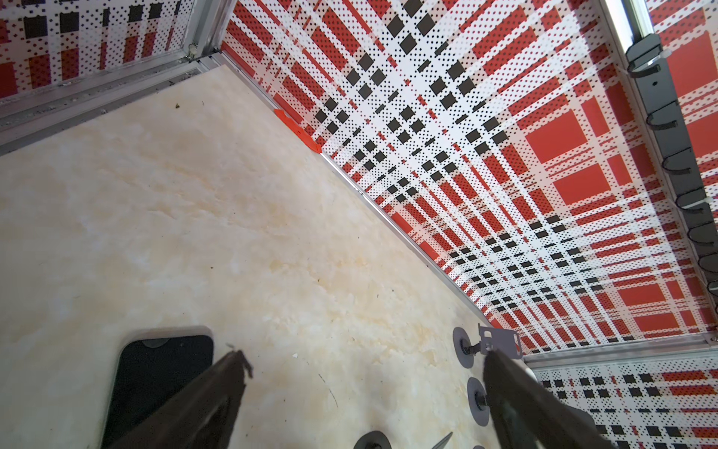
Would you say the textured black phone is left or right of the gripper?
Left.
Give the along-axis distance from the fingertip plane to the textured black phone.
3.5 in.
